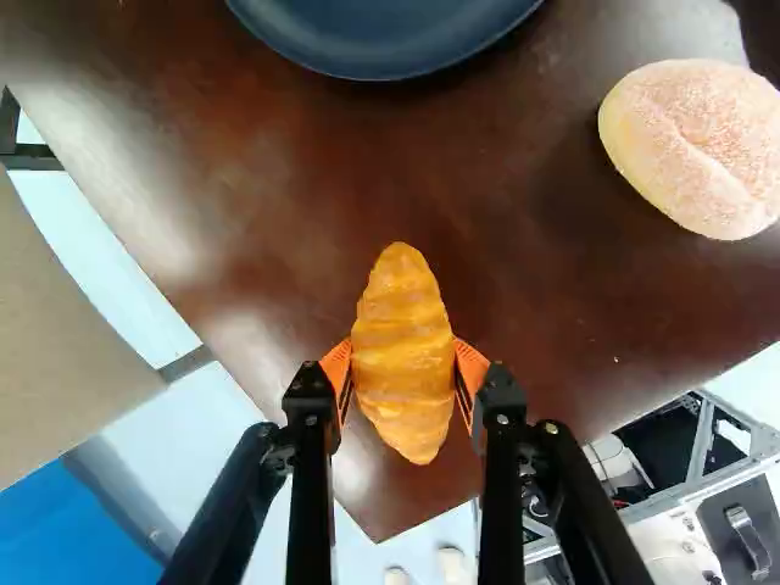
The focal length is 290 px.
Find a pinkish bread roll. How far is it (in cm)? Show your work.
Location: (703, 146)
Endpoints: (688, 60), (688, 229)
Size in the image = 229 - 60 = 169 px
True size ~ 8.4 cm
Depth = focal length * true size / size in the image = 290 * 8.4 / 169 = 14.4 cm
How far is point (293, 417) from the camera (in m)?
0.122
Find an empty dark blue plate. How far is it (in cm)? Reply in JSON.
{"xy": [380, 42], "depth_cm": 18.0}
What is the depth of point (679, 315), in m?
0.200
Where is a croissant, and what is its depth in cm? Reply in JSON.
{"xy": [402, 327], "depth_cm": 15.3}
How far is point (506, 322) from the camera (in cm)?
21.8
